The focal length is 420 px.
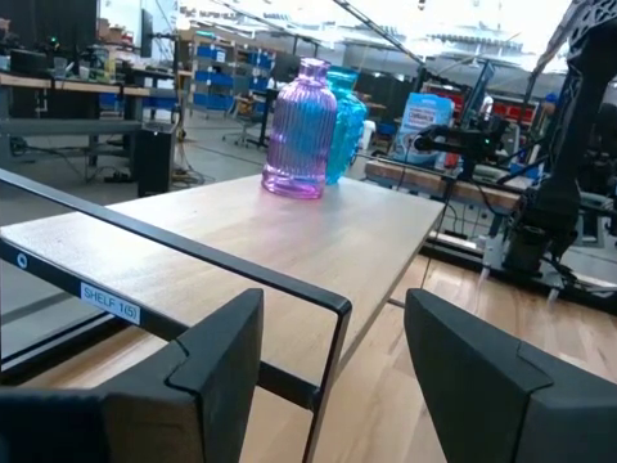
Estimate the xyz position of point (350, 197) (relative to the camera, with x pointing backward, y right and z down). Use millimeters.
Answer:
(-435, 43, -35)

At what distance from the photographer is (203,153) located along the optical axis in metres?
5.03

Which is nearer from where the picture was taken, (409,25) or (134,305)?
(134,305)

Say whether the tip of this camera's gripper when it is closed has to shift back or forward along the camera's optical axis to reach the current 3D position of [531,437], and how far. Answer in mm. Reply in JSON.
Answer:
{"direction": "back", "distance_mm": 51}

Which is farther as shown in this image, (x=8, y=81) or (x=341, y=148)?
(x=8, y=81)

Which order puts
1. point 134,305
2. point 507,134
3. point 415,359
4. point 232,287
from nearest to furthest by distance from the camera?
point 415,359 < point 134,305 < point 232,287 < point 507,134

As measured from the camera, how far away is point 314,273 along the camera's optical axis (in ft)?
0.77

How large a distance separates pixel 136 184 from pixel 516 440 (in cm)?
376.7

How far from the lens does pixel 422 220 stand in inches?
15.69

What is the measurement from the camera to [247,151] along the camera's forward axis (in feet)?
18.74

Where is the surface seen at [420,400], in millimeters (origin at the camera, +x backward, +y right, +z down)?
(-376, 102, 153)

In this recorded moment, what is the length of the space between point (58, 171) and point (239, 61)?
2.47 metres

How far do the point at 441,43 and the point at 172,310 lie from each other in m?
5.18

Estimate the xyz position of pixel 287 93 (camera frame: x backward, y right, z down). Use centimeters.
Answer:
(-37.8, -1.9, -12.5)

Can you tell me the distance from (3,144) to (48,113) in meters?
0.53

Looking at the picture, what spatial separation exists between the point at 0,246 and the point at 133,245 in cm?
6.3

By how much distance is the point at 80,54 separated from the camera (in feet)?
11.57

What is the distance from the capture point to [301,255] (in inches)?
10.14

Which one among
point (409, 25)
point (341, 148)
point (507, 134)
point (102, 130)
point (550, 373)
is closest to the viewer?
point (550, 373)

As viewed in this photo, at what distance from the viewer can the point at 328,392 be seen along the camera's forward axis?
0.505ft

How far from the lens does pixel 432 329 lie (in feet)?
0.29

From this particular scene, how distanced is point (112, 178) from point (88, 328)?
3586 mm

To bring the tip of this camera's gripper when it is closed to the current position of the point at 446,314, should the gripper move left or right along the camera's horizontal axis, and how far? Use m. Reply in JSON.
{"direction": "right", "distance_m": 0.021}

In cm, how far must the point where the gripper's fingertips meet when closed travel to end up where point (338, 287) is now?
11.7

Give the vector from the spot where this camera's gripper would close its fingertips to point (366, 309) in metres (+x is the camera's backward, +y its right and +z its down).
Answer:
(-0.100, 0.021, 0.019)

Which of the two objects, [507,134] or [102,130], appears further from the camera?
[102,130]

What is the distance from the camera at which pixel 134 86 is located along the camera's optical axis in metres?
3.47
